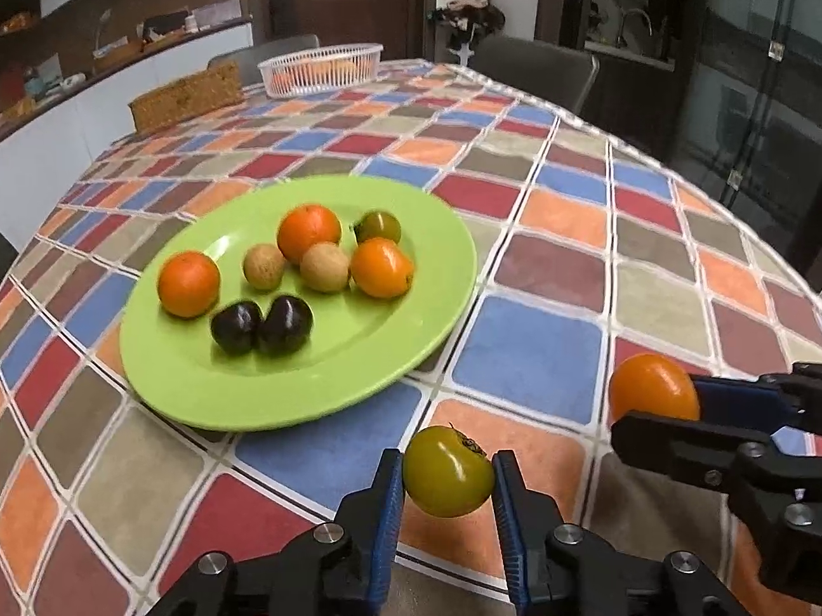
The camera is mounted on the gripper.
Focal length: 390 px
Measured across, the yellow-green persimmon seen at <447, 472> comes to 3cm.
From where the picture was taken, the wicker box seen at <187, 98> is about 53cm away.
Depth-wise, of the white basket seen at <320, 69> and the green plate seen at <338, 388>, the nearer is the green plate.
